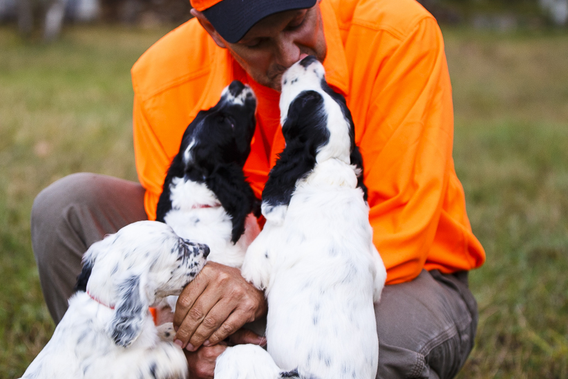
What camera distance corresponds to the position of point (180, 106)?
2535 millimetres

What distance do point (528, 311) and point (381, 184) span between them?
1.62 metres

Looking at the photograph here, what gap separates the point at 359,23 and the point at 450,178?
23.5 inches

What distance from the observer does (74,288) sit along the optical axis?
2.29 meters

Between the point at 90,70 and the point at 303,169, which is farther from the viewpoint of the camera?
the point at 90,70

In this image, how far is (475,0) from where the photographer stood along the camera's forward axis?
25516 millimetres

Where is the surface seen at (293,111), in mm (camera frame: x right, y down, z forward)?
(29, -249, 2294)

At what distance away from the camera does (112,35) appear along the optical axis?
15818mm

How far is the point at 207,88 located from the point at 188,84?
8 cm

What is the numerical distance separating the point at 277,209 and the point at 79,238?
2.17 feet

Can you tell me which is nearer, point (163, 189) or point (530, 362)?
point (163, 189)

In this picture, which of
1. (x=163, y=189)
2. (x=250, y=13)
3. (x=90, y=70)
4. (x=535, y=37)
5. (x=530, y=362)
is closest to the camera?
(x=250, y=13)

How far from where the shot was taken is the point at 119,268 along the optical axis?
82.4 inches

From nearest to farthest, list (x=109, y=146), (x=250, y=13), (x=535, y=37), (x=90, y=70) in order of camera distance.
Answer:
(x=250, y=13) → (x=109, y=146) → (x=90, y=70) → (x=535, y=37)

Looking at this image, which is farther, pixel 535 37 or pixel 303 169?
pixel 535 37

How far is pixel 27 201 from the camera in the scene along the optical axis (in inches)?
175

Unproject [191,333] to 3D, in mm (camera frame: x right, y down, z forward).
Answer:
(-280, 434, 2173)

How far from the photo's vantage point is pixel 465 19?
2303cm

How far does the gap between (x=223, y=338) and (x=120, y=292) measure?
0.35 m

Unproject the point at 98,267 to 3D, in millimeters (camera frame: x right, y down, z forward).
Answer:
(-547, 231, 2116)

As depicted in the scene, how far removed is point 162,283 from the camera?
2.16 m

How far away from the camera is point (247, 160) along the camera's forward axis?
259 cm

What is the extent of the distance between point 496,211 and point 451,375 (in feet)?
9.12
